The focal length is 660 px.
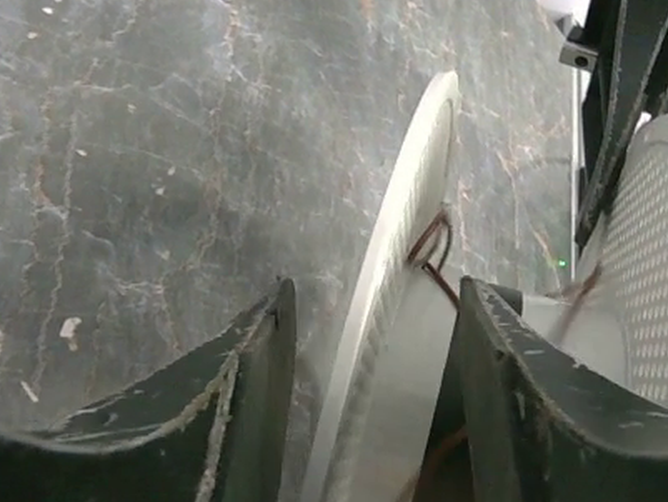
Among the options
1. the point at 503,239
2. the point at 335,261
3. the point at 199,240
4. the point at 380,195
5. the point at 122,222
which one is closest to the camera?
the point at 122,222

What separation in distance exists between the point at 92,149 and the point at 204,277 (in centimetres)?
6.5

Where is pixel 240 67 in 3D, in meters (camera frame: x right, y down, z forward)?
(-0.044, -0.087, 0.310)

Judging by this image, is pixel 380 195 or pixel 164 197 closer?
pixel 164 197

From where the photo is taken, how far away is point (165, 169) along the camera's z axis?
0.266m

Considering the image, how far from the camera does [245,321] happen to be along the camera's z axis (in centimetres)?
11.8

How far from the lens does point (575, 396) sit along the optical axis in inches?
3.18

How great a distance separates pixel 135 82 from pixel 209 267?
8.0cm

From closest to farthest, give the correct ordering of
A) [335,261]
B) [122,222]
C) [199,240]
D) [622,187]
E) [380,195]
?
1. [622,187]
2. [122,222]
3. [199,240]
4. [335,261]
5. [380,195]

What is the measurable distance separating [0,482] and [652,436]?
5.7 cm

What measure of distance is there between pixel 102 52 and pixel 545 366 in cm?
22.4

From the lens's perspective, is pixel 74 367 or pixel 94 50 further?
pixel 94 50

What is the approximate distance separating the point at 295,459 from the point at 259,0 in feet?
0.725

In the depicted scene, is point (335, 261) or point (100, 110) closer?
point (100, 110)

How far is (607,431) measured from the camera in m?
0.067

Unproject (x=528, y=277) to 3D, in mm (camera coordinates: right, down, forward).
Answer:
(143, 19, 471)

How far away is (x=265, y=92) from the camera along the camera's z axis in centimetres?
31.8

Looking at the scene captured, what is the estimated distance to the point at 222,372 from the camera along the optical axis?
9.3 centimetres

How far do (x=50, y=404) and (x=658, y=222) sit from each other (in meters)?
0.195

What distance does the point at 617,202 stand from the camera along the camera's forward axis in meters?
0.224

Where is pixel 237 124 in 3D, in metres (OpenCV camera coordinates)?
(-0.044, -0.058, 0.300)

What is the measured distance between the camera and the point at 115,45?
0.860ft

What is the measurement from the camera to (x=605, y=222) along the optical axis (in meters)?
0.231
